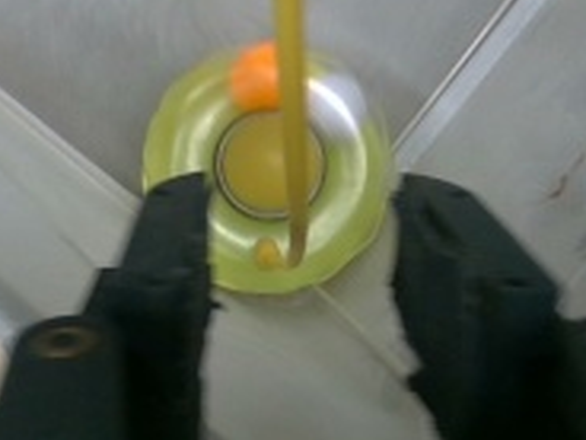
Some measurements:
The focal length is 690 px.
1. Next: the spot at pixel <157, 285> or the spot at pixel <371, 14>, which is closer to the camera?
Comparing the spot at pixel <157, 285> with the spot at pixel <371, 14>, the nearer to the camera is the spot at pixel <157, 285>.
2. how much farther is the spot at pixel <418, 65> compared to the spot at pixel <498, 400>
From the camera, the spot at pixel <418, 65> is more distant than the spot at pixel <498, 400> by 8.0 inches.
3. Would you say the spot at pixel <176, 30> or the spot at pixel <154, 275> is farther from the camera?
Seen from the camera, of the spot at pixel <176, 30> and the spot at pixel <154, 275> the further one is the spot at pixel <176, 30>.
4. How far does the spot at pixel <205, 27> lie from the point of view of this shot?
The picture puts the spot at pixel <205, 27> at a depth of 11.0 inches.
5. What's the straight distance from the spot at pixel <371, 14> over to the spot at pixel <176, 30>?
The Euclidean distance from the spot at pixel <371, 14> to the spot at pixel <176, 30> measures 3.1 inches.
